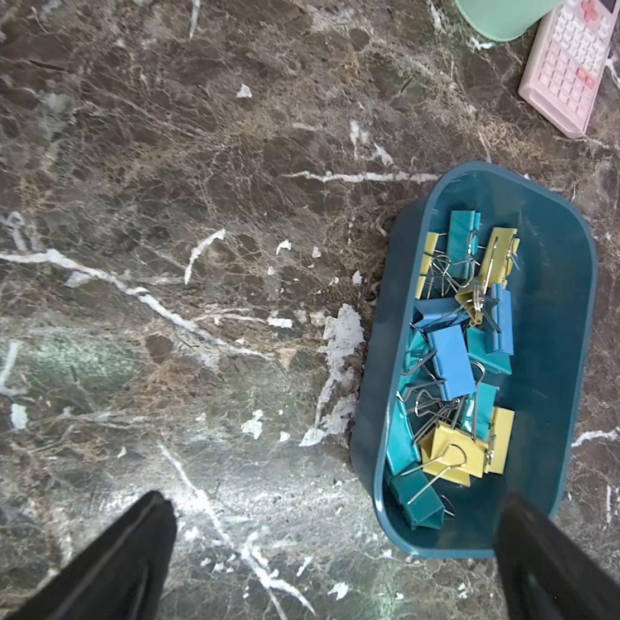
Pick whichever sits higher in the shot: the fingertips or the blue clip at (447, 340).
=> the blue clip at (447, 340)
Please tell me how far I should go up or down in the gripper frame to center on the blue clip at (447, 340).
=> down: 70 millimetres
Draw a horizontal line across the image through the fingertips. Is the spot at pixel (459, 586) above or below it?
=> below
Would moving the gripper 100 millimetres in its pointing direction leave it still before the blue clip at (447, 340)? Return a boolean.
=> true
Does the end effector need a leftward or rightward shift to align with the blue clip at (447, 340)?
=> right
